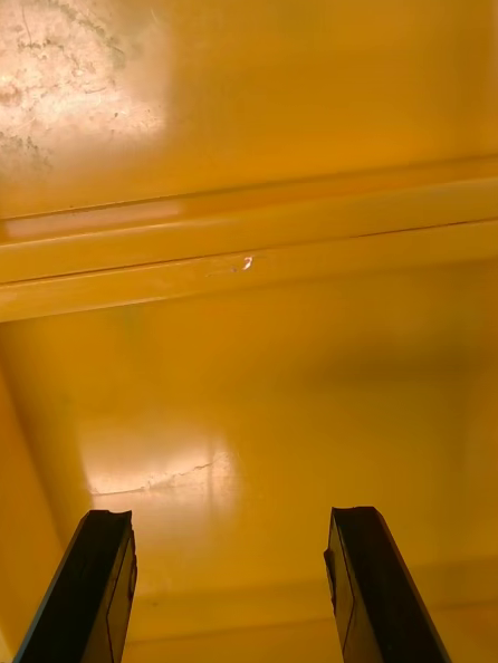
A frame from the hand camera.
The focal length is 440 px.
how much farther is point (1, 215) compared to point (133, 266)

roughly 5.4 centimetres

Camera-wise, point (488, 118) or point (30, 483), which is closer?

point (488, 118)

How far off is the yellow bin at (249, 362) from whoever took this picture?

roughly 25.0 centimetres

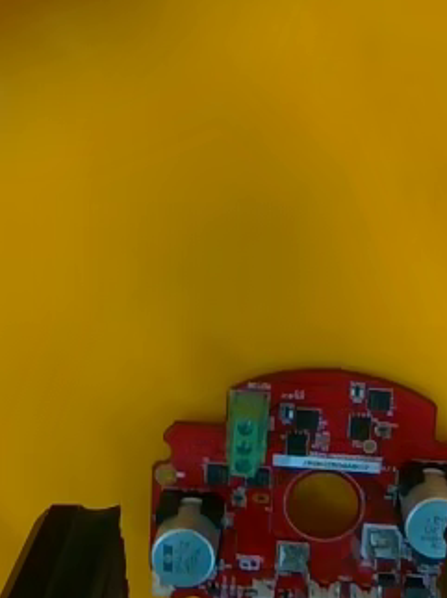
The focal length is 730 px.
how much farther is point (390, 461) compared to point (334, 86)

roughly 3.5 centimetres

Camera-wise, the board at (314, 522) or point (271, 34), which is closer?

point (271, 34)

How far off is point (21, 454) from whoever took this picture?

roughly 21.6 centimetres

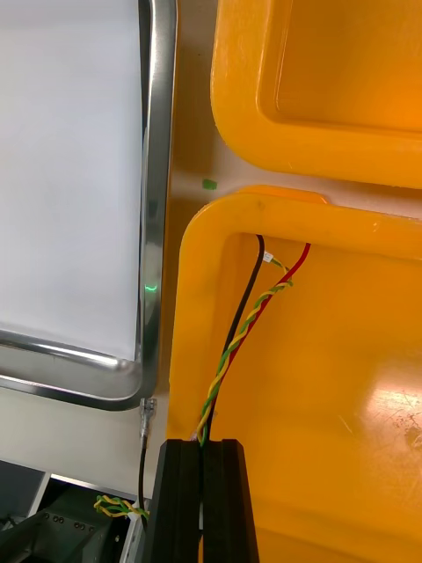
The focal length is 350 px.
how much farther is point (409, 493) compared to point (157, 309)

roughly 4.9 centimetres

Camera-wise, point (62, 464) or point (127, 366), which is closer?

point (127, 366)

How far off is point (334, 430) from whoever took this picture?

roughly 23.6 centimetres

